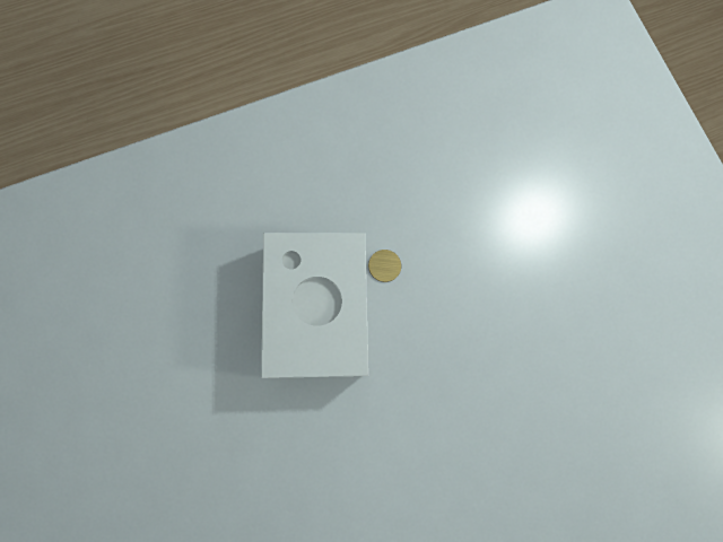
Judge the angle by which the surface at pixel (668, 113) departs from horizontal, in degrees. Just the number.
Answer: 0
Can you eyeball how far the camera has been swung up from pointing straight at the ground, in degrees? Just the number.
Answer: 12
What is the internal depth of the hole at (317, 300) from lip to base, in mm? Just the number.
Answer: 6
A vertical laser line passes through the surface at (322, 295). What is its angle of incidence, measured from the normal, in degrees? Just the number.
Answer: 0
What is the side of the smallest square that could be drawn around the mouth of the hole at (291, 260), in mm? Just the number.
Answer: 12
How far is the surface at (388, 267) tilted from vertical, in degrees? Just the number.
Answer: 90
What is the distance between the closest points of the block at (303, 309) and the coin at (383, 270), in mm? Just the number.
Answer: 6
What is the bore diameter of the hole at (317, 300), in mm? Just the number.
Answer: 32
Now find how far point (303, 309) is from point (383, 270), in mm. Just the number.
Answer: 74
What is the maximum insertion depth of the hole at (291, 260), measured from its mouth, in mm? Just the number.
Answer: 5
